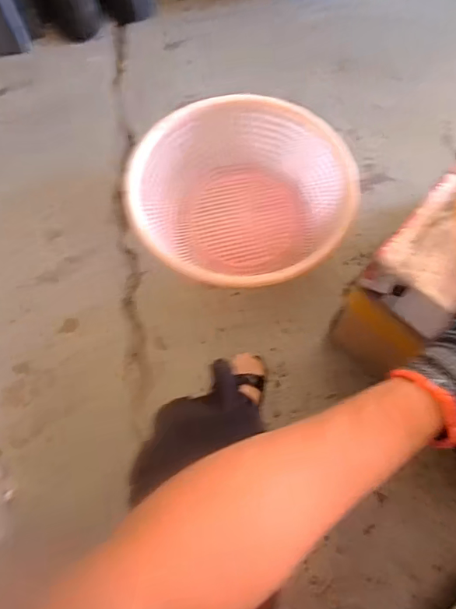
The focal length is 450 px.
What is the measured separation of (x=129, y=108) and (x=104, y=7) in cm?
26.9

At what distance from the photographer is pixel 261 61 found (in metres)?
1.130

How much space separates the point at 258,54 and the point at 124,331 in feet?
2.558

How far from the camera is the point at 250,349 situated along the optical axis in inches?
32.46

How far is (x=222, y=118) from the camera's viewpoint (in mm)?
890

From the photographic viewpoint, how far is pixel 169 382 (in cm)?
81.7

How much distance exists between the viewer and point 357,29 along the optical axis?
3.744ft

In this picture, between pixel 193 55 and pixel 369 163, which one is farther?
pixel 193 55

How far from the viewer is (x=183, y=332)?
2.759 ft

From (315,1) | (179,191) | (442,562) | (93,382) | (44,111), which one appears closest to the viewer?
(442,562)

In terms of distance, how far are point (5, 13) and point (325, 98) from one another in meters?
0.754

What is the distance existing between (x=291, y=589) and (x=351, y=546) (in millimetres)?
113

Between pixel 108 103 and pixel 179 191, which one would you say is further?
pixel 108 103

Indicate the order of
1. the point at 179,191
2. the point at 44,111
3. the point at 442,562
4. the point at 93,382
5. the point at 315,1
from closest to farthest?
the point at 442,562 → the point at 93,382 → the point at 179,191 → the point at 44,111 → the point at 315,1

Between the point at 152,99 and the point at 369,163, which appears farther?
the point at 152,99

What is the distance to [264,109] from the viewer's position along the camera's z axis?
2.894 ft

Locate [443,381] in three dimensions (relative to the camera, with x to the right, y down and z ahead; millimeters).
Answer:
(126, 45, 257)

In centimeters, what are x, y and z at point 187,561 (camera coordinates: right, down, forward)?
(-2.1, 13.3, 23.6)

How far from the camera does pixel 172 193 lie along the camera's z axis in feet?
3.001

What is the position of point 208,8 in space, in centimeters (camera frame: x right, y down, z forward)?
(-4.7, -74.0, 114.4)

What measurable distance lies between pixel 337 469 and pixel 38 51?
1200 mm

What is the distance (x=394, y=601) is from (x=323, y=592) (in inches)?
4.32

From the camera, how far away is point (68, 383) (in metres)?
0.824
